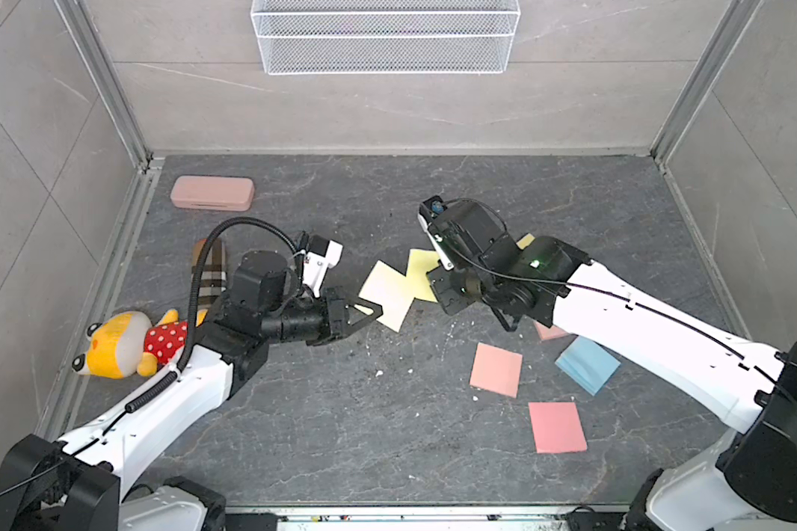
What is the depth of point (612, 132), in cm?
124.4
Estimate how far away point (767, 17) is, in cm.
97.2
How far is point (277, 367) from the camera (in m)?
0.917
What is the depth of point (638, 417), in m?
0.866
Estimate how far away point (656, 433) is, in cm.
85.4
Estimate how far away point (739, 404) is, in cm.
43.8
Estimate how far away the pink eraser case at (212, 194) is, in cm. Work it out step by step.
Actual span ≈ 17.4 cm
Edge pixels: (170, 194), (254, 194)
Span in the image = 254 - 170 = 84 px
Focal length ≈ 540 px
Distance from the camera = focal length · actual span / span in the image = 540 · 17.4 / 84 = 111.9 cm
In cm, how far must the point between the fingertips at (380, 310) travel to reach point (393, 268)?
6.5
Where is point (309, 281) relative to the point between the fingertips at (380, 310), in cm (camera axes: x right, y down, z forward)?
-9.8, -4.7, -3.1
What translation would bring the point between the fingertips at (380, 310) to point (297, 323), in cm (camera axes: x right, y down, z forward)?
-10.7, 0.0, -8.3
